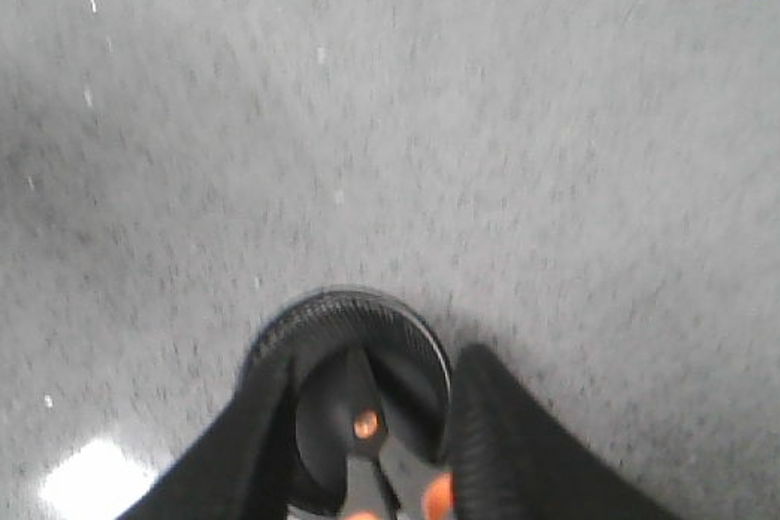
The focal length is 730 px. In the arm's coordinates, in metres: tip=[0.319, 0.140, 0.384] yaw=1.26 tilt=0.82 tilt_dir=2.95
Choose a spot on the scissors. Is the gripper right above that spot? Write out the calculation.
Scissors: pixel (390, 481)
Spot straight below the gripper: (437, 487)
Gap right in the image ≈ -0.017 m
Gap up in the image ≈ 0.004 m
Image right, in the arm's axes = (cos(yaw), sin(yaw)) = (cos(1.26), sin(1.26)) = (0.306, 0.952)
Image up, in the arm's axes = (-sin(yaw), cos(yaw)) = (-0.952, 0.306)
Move = gap right · image right + gap up · image up = -0.017 · (0.306, 0.952) + 0.004 · (-0.952, 0.306) = (-0.009, -0.015) m
New position = tip + move = (0.319, 0.140) + (-0.009, -0.015) = (0.310, 0.125) m
Distance to move = √((-0.009)² + (-0.015)²) = 0.017 m
Lined up (within 0.02 m)? 0.017 < 0.02, so yes
